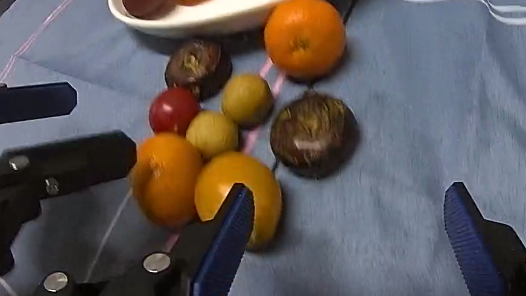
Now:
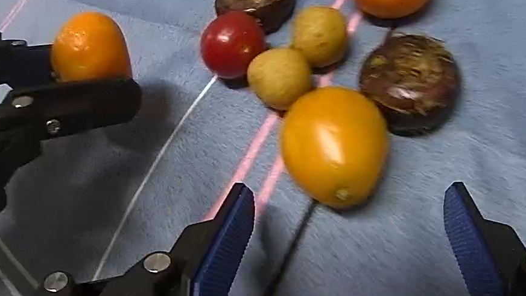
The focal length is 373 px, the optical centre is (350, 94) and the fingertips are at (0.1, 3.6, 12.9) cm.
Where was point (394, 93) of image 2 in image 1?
[291, 147]
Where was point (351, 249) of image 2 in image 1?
[268, 280]
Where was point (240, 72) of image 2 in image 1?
[181, 136]
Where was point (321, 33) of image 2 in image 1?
[243, 97]
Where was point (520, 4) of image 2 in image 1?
[430, 50]
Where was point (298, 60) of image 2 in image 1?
[224, 122]
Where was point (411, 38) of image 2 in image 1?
[315, 96]
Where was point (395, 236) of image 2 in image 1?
[305, 267]
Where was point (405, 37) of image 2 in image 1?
[312, 94]
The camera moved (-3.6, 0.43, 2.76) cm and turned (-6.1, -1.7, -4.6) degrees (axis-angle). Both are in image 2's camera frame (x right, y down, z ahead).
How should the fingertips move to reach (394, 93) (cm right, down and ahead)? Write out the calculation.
Same point in image 1: (291, 147)
Lens distortion: small
With the camera's turn undone = (291, 147) rotated by (6.1, 1.7, 4.6) degrees = (300, 102)
Parallax in x = 300 - 394 = -94 px
Pixels from centre = 300 - 350 = -50 px
Depth = (focal length * move right - pixels from centre * move ahead) / parallax = (373 * (-3.6) - (-50) * 2.76) / (-94) = (-1342.8 - (-138)) / (-94) = -1204.8 / (-94) = 12.8 cm
Right of the camera = (x - centre x) * depth / focal length = (394 - 350) * 12.8 / 373 = 1.5 cm
Down from the camera = (y - centre y) * depth / focal length = (93 - 94) * 12.8 / 373 = 0.0 cm
Offset = (right, down, depth) - fingertips = (1.5, 0.0, 12.8) - (0.1, 3.6, 12.9) = (1.4, -3.6, -0.1) cm
Is that point where the fingertips would close? no
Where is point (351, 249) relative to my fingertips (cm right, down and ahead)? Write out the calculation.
Same point in image 1: (268, 280)
Lens distortion: too large to triangulate
Depth by eye ~ 12.1 cm
Right of the camera ~ 0.1 cm
Down from the camera ~ 5.4 cm
Offset = (right, down, depth) - fingertips = (0.1, 5.4, 12.1) - (0.1, 3.6, 12.9) = (0.0, 1.8, -0.8) cm
Is that point where the fingertips would close? maybe
